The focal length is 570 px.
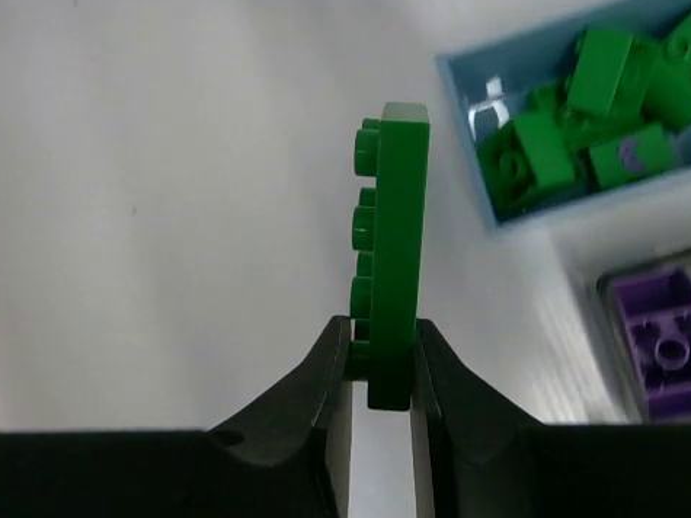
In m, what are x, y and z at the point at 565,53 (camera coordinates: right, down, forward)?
(0.096, -0.090, 0.240)

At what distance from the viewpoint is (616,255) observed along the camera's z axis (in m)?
0.27

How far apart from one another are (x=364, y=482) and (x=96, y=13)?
0.31 meters

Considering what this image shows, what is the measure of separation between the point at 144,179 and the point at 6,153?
0.317ft

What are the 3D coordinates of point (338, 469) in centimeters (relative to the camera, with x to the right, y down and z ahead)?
(-0.1, 3.1, 8.5)

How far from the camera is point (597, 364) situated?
0.27m

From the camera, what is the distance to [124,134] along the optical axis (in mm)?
339

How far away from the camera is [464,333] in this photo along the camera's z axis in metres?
0.28

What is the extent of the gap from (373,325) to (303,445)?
5.3cm

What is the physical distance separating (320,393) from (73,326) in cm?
29.3

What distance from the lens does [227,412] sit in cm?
31.6

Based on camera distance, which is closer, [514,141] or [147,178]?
[514,141]

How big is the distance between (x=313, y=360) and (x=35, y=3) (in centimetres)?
35.4

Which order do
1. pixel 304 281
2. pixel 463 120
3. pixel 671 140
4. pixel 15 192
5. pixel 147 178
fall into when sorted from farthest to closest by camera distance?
pixel 15 192
pixel 147 178
pixel 304 281
pixel 671 140
pixel 463 120

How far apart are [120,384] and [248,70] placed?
0.19 metres

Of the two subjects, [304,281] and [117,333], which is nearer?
[304,281]

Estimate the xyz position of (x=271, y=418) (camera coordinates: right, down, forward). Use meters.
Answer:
(-0.011, 0.023, 0.084)

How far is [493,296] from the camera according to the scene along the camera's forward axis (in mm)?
281

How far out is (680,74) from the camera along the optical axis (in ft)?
0.73

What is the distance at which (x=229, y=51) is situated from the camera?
0.32m

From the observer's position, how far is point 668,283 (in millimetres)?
227

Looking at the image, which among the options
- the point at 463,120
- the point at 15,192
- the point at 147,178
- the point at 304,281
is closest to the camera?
the point at 463,120

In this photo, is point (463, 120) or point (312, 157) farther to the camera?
point (312, 157)
